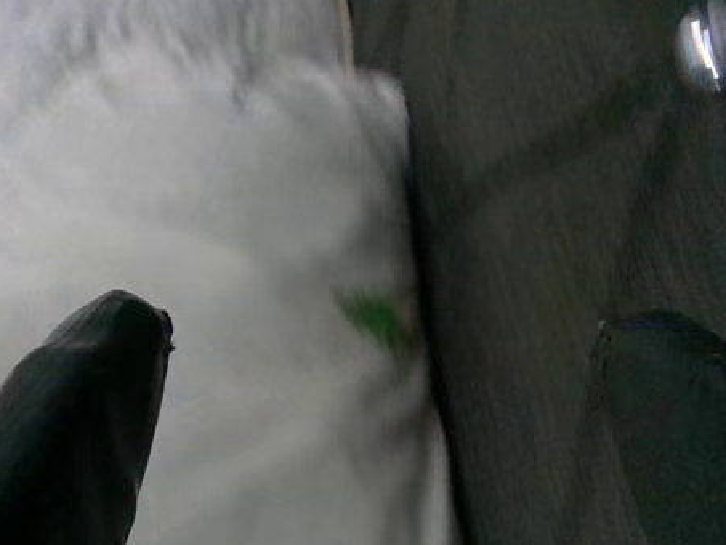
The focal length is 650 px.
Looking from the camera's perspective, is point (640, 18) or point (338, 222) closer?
point (640, 18)

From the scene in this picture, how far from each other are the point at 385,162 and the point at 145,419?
414 mm

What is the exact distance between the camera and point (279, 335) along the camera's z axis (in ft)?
1.047

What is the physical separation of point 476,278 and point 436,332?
0.223 feet

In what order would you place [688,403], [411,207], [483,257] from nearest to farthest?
[688,403]
[483,257]
[411,207]

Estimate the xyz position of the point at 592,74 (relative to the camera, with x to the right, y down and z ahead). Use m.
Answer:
(0.082, -0.071, 0.242)

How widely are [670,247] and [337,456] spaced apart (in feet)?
0.551

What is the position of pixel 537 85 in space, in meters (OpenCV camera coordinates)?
(0.074, -0.079, 0.286)

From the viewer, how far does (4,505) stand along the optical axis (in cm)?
5.5

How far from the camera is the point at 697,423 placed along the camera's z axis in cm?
7.7

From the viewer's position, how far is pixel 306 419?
294mm

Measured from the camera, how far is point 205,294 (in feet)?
1.060

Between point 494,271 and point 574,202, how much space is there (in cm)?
7.7

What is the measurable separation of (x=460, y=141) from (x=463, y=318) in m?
0.107

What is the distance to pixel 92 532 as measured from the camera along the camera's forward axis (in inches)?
2.75

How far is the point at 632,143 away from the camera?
211 mm

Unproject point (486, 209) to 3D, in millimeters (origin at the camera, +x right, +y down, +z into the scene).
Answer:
(62, -31, 332)

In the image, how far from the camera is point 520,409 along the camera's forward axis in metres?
0.270

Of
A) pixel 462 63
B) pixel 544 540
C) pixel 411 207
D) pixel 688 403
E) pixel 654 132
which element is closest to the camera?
pixel 688 403

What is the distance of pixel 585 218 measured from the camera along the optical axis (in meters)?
0.233

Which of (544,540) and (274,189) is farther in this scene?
(274,189)

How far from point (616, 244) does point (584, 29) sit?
0.090 m
